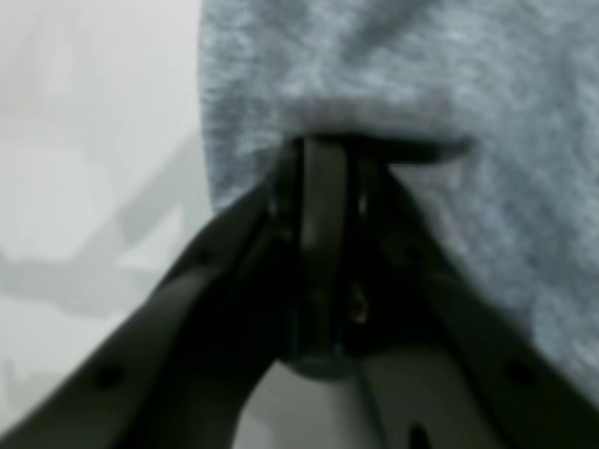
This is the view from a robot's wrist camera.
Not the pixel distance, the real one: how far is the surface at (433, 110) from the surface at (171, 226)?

It's about 69 millimeters.

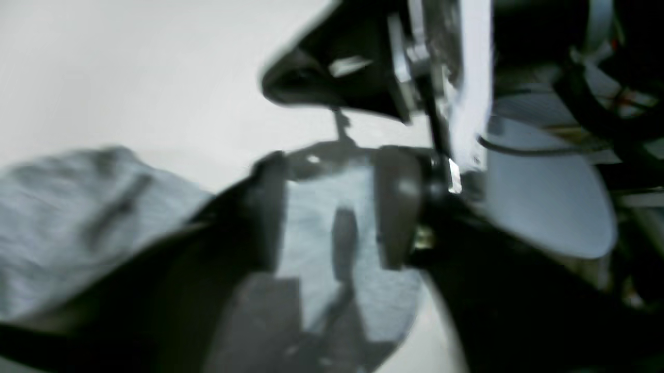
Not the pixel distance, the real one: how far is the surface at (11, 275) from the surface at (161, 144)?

It's about 118 millimeters.

